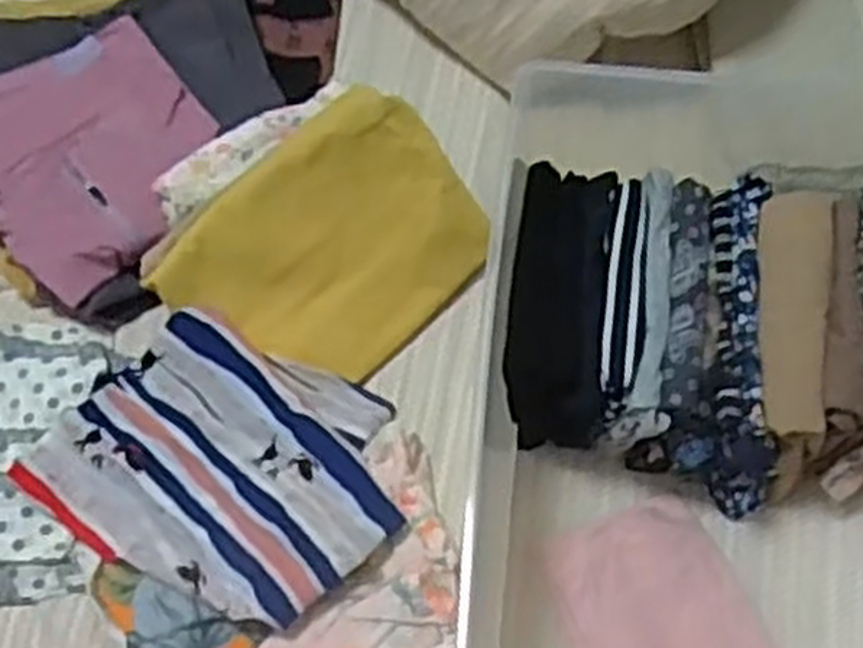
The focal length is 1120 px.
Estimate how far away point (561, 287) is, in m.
0.886
